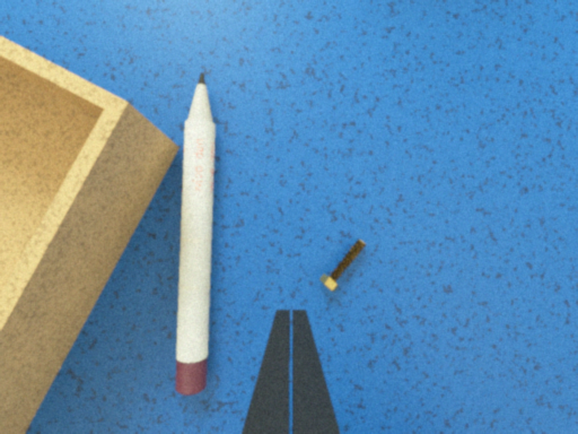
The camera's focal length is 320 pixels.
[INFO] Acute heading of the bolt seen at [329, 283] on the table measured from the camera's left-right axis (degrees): 50
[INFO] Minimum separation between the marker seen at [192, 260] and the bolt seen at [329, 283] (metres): 0.05
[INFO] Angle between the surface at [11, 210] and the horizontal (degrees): 0
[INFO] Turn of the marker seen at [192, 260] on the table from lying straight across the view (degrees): 89
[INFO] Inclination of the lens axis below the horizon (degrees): 86
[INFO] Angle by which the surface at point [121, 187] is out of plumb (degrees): 0
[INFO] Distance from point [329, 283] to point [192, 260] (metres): 0.06
